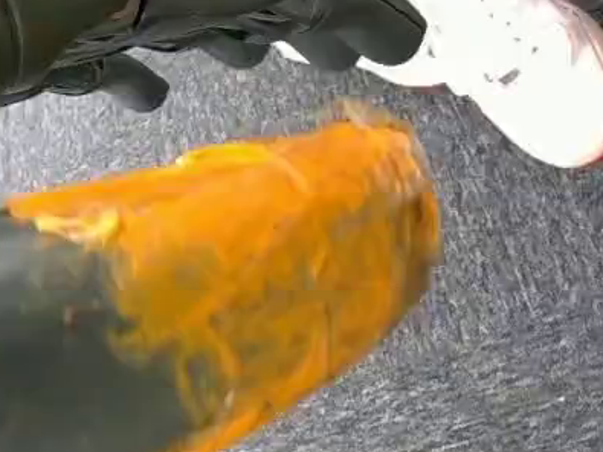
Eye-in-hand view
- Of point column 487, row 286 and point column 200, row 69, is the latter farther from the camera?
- Yes.
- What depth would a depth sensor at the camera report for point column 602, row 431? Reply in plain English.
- Point column 602, row 431 appears at a camera distance of 53 centimeters.
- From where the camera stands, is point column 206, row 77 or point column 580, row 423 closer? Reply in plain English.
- Checking point column 206, row 77 against point column 580, row 423, the one with less depth is point column 580, row 423.
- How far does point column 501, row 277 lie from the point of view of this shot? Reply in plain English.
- In camera coordinates, point column 501, row 277 has a depth of 61 centimeters.
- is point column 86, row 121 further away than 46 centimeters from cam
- Yes.
